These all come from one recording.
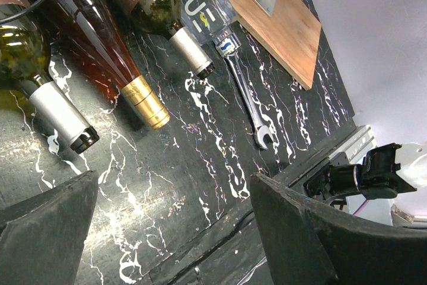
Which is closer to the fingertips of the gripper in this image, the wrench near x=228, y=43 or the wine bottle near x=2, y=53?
wine bottle
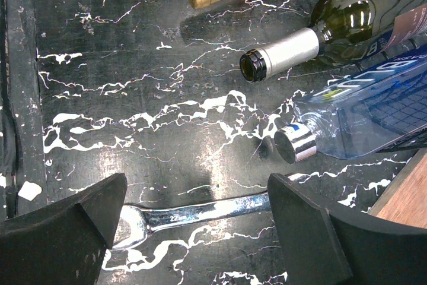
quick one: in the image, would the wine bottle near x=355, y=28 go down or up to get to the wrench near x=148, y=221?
down
